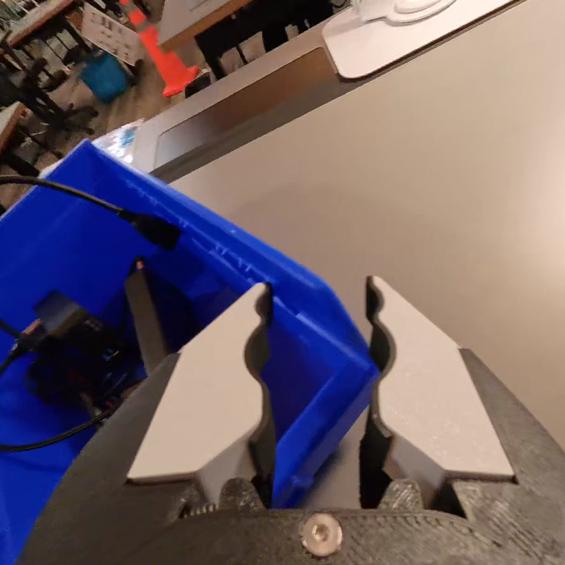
measured depth of the surface at (358, 3) = 15.9 inches
the surface at (99, 201) distance to camera = 9.6 inches
the surface at (111, 126) distance from lens = 137.6 inches
